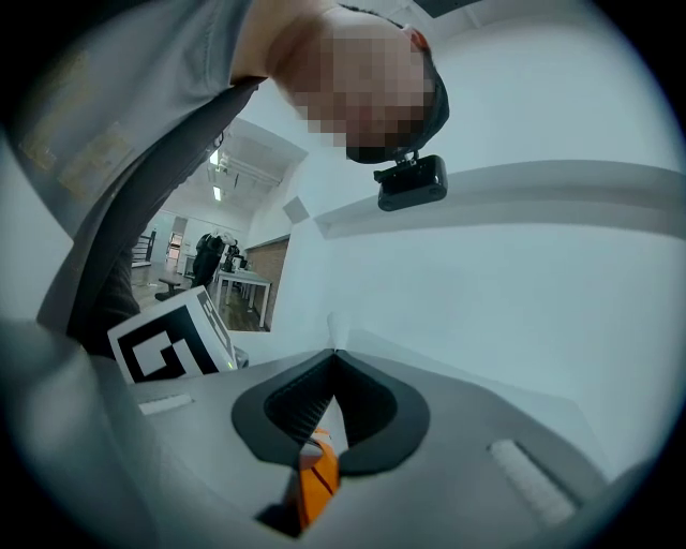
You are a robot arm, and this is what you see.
**Distance of the spot at pixel column 331, row 240 from the lens? Reply in plain English.**
Roughly 1.37 m.

**How far is the spot at pixel column 480, row 315 from me, looking through this camera? Reply in plain English.**
It's 0.50 m away.

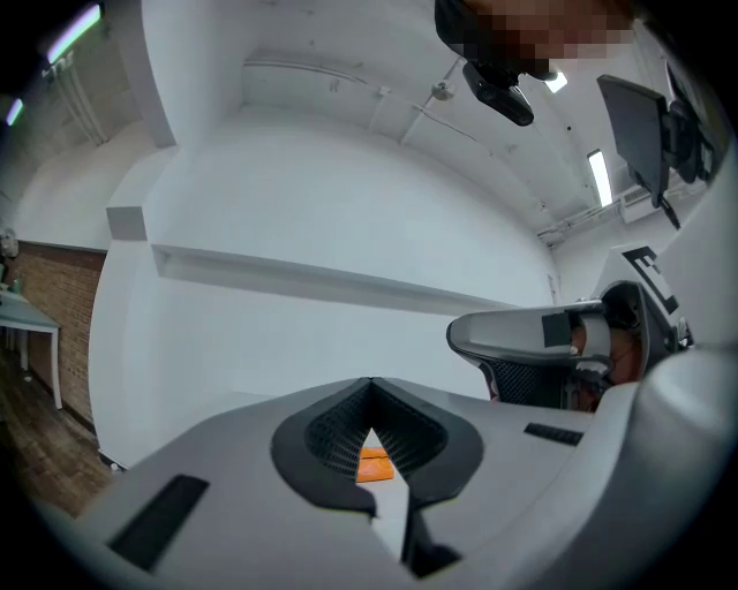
**Distance of the spot at pixel column 396, row 207 from the lens? Reply in plain English.**
Roughly 1.24 m.

**How far is the spot at pixel column 333, row 144 from me, looking through this camera? Reply in plain English.**
It's 1.18 m away.

